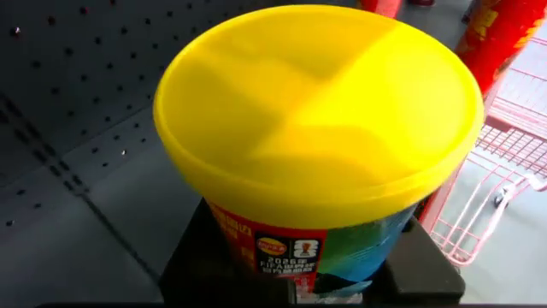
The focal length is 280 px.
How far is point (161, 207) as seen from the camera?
0.295 meters

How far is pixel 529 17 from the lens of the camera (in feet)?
0.950

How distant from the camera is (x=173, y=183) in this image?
31.5 cm

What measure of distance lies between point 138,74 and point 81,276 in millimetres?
204

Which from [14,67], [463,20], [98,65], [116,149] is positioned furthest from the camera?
[463,20]

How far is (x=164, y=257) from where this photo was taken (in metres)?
0.259

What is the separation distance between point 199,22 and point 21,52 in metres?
0.173

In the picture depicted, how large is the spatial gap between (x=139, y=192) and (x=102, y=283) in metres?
0.095

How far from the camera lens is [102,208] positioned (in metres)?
0.293

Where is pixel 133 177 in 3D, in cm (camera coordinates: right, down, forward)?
(-16.0, 1.8, 31.9)

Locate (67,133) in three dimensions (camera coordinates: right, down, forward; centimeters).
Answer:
(-20.3, -2.9, 27.1)

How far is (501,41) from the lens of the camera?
0.311m

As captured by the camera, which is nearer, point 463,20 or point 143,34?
point 143,34

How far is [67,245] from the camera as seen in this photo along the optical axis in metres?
0.266

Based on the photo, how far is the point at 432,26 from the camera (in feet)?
1.991

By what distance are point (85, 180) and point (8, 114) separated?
0.096 metres

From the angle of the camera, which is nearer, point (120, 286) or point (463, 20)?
point (120, 286)

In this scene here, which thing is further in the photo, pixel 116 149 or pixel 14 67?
pixel 116 149

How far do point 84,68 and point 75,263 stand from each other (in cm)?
17.9

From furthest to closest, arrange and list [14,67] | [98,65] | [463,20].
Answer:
[463,20] > [98,65] > [14,67]

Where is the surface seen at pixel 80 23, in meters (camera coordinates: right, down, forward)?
(-0.164, -0.118, 0.234)

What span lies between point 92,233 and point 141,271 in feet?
0.231

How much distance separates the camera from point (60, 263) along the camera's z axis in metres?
0.255
